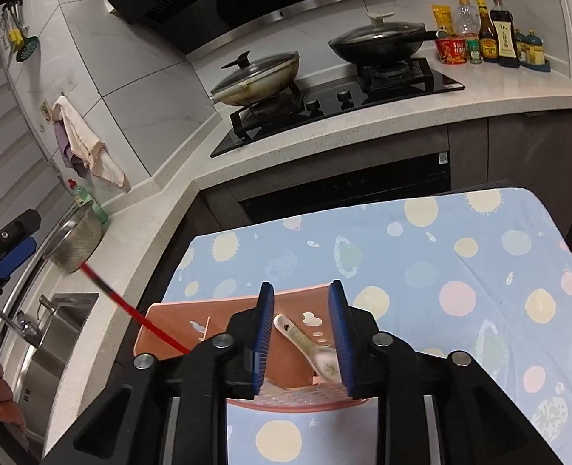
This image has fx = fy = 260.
Looking at this photo, what's the depth of point x=325, y=172? Give it in inches. Roughly is fine. Spell it out.
Answer: Twenty-five inches
Check whether point x=397, y=175 lies at a greater depth than point x=172, y=388. (yes/no)
Answer: Yes
Say the depth of point x=150, y=310. Give it in inches. Roughly is fine. Spell it out.
Answer: Nine inches
Can you measure point x=397, y=175 to point x=474, y=46? Give it in inches. Roughly is fine. Spell it out.
Answer: Twenty-six inches
Camera-to-point x=474, y=46 range? Give it in inches. Roughly is fine. Spell it out.
Answer: Twenty-three inches
Compute the depth of point x=424, y=234 in camera coordinates. Give it in inches. Roughly is fine. Spell it out.
Answer: Thirteen inches
Where along the depth axis is point x=496, y=317, counting from the camera? Give it in inches. Roughly is fine. Spell it out.
Answer: Eight inches
Please give distance of point x=150, y=310 from point x=172, y=388. Give it in inches. Roughly is fine. Spell it out.
Answer: Seven inches
